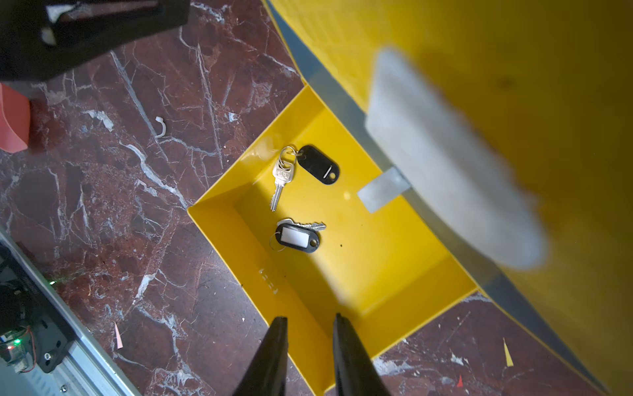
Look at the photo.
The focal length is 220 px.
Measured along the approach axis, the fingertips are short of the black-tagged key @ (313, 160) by 16.0 cm.
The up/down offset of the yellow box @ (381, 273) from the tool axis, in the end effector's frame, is 7.3 cm down.
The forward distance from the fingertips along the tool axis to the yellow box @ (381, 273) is 10.6 cm.
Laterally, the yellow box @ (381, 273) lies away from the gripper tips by 7.1 cm to the right.
